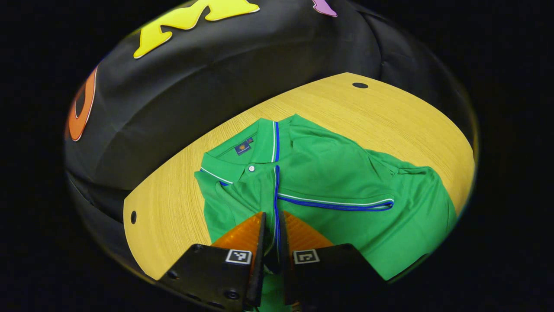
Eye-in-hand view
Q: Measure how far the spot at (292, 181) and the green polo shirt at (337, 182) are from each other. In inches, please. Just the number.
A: 2.3
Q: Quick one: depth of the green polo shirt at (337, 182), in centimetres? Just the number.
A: 15.6
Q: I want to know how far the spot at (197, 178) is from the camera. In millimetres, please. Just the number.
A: 219
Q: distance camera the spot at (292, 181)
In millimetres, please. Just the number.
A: 176
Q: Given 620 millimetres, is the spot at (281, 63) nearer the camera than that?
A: yes
